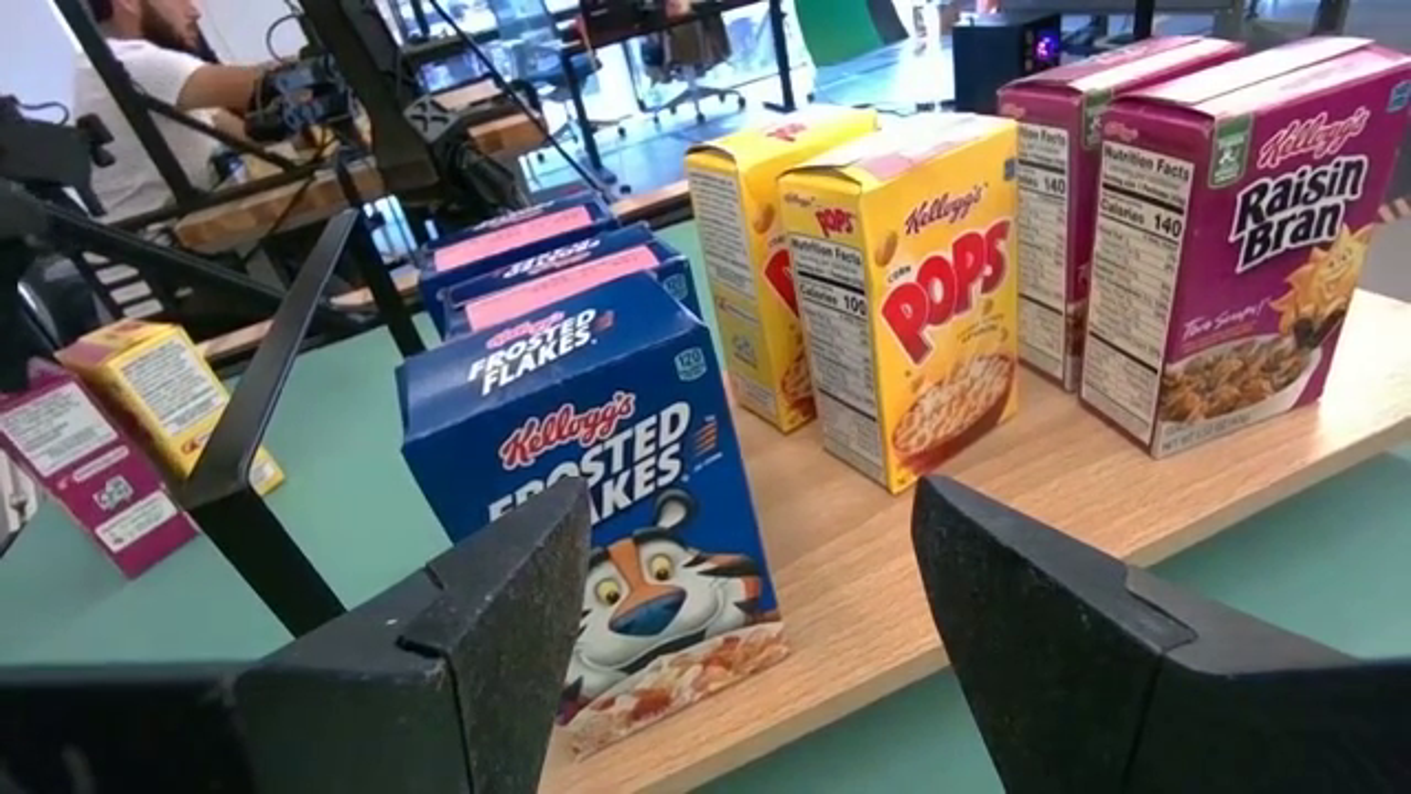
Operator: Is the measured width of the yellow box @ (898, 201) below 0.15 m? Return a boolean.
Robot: True
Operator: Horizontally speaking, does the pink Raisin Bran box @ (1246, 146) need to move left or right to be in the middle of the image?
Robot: Left
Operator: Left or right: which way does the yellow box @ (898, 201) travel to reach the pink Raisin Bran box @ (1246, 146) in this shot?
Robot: Right
